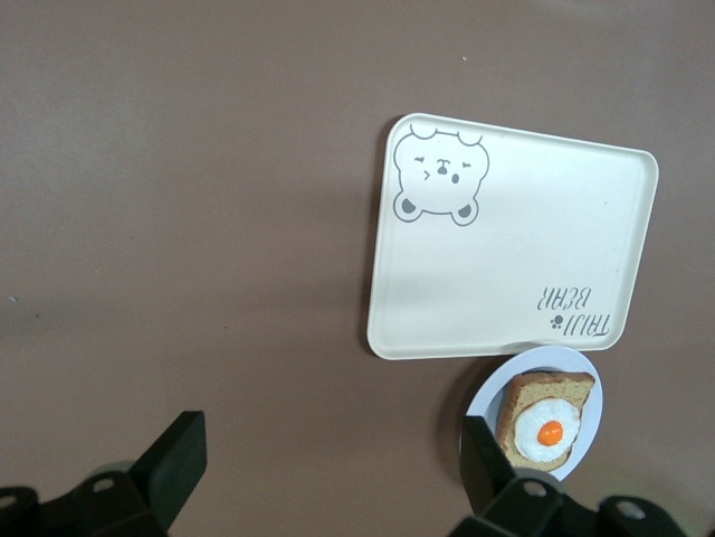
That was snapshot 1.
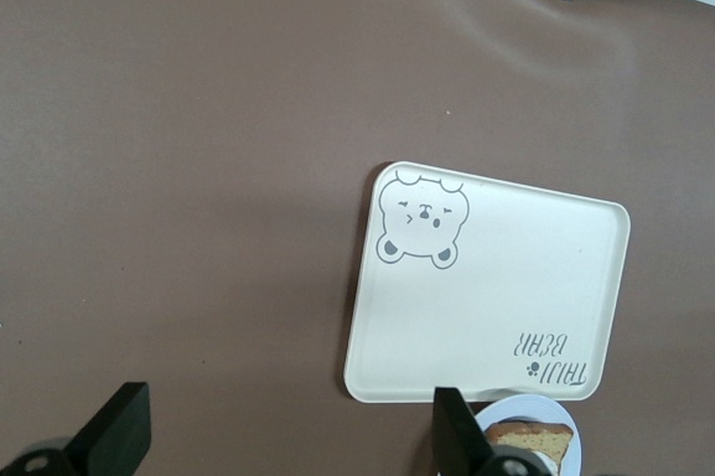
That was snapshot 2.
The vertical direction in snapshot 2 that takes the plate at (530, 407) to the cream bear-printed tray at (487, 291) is up.
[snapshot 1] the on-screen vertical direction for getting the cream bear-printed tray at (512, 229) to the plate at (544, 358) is down
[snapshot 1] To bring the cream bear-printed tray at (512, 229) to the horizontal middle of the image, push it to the left.
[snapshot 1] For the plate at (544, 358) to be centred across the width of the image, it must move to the left.
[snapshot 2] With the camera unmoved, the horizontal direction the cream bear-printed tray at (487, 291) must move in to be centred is left.
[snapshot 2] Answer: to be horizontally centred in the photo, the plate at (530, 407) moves left.
